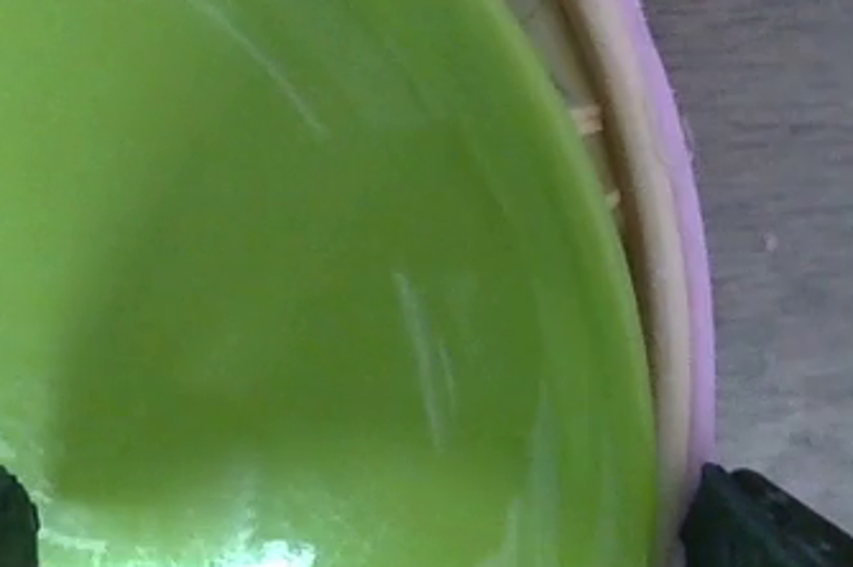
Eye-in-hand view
Q1. What do the fingertips have to move, sideways, up/down and forward/back, to reach the lime-green plate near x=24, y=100?
A. left 1.3 inches / down 1.4 inches / forward 0.8 inches B. right 1.3 inches / down 1.4 inches / forward 0.8 inches C. left 1.3 inches / up 1.4 inches / forward 0.8 inches D. right 1.3 inches / up 1.4 inches / forward 0.8 inches
A1. C

